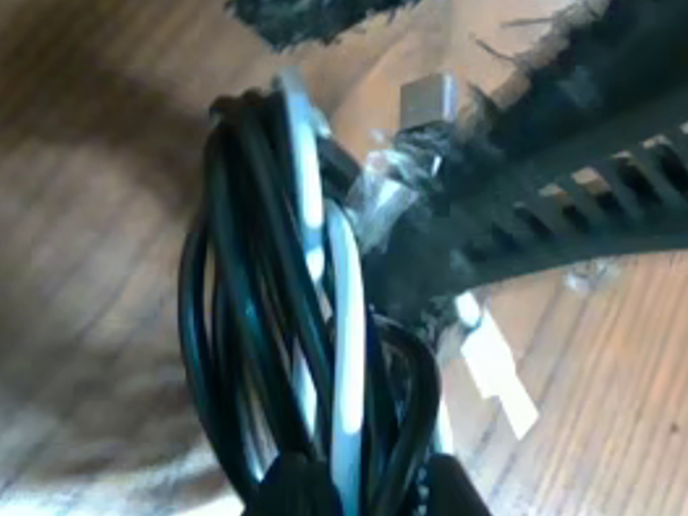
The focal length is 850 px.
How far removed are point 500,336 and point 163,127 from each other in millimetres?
106

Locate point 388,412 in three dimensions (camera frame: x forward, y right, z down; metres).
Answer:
(0.099, 0.005, 0.018)

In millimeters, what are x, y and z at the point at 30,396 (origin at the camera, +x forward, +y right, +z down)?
(162, -58, 26)

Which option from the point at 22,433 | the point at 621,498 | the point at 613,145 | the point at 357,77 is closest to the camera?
the point at 613,145

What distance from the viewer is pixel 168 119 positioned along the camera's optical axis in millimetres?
180

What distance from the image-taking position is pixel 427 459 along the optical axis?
9.2cm

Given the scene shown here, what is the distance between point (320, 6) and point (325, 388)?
3.16 inches

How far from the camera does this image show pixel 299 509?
0.266 feet

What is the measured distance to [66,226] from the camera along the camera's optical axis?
0.550 ft

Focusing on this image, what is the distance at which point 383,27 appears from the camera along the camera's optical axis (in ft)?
0.697

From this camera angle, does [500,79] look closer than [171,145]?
No

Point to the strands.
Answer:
[296, 297]

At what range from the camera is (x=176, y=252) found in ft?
0.589

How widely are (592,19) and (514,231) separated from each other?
0.120 ft

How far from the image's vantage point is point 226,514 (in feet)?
0.600

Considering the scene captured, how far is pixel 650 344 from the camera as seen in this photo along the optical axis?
0.263m

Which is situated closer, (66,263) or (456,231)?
(456,231)

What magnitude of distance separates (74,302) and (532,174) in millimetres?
104
